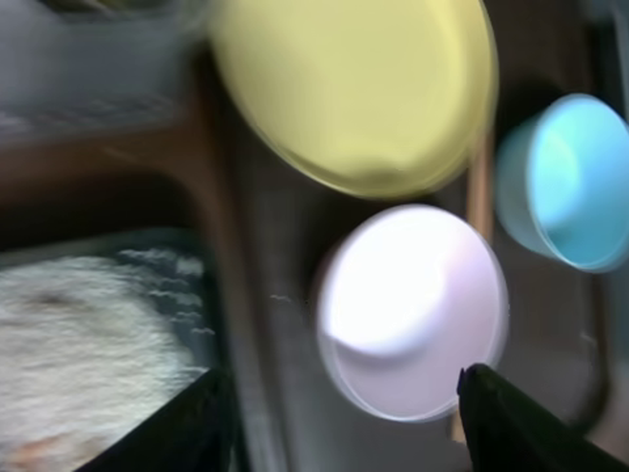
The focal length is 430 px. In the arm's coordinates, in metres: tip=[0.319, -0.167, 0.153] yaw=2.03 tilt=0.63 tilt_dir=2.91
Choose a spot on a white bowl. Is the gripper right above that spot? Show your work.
White bowl: pixel (412, 290)
Spot straight below the gripper: (221, 299)
Offset right in the image ≈ 0.125 m
Offset up in the image ≈ 0.002 m
Image right, in the arm's axes = (cos(yaw), sin(yaw)) = (cos(2.03), sin(2.03)) = (-0.443, 0.896)
Image up, in the arm's axes = (-sin(yaw), cos(yaw)) = (-0.896, -0.443)
Move = offset right × image right + offset up × image up = 0.125 × (-0.443, 0.896) + 0.002 × (-0.896, -0.443) = (-0.057, 0.111) m
New position = tip + move = (0.319, -0.167) + (-0.057, 0.111) = (0.262, -0.056) m
Length of the move = √((-0.057)² + 0.111²) = 0.125 m
Lined up (within 0.02 m)? 0.125 ≥ 0.02, so no
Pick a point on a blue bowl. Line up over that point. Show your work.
Blue bowl: pixel (571, 192)
Spot straight below the gripper: (221, 299)
Offset right in the image ≈ 0.276 m
Offset up in the image ≈ 0.078 m
Image right, in the arm's axes = (cos(yaw), sin(yaw)) = (cos(2.03), sin(2.03)) = (-0.443, 0.896)
Image up, in the arm's axes = (-sin(yaw), cos(yaw)) = (-0.896, -0.443)
Move = offset right × image right + offset up × image up = 0.276 × (-0.443, 0.896) + 0.078 × (-0.896, -0.443) = (-0.192, 0.213) m
New position = tip + move = (0.319, -0.167) + (-0.192, 0.213) = (0.127, 0.046) m
Length of the move = √((-0.192)² + 0.213²) = 0.287 m
Lined up already (within 0.02 m)? 0.287 ≥ 0.02, so no
